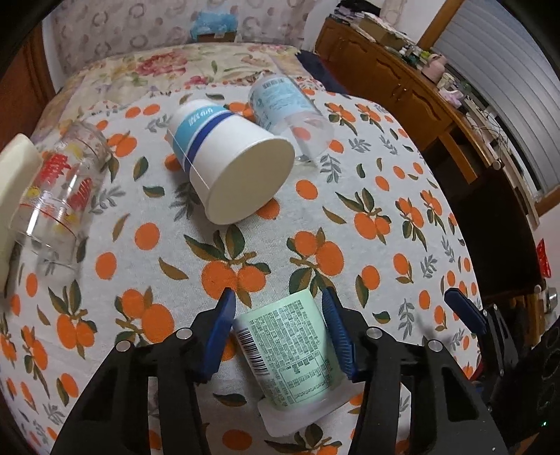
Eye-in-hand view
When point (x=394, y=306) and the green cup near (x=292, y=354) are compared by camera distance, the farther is point (x=394, y=306).
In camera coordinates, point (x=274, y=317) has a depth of 91 mm.
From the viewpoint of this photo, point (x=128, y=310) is 116 mm away.
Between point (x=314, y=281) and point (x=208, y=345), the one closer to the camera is point (x=208, y=345).
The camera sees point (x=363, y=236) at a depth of 186 mm.
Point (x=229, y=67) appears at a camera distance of 696 mm.
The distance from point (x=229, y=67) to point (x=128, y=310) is 986 mm.
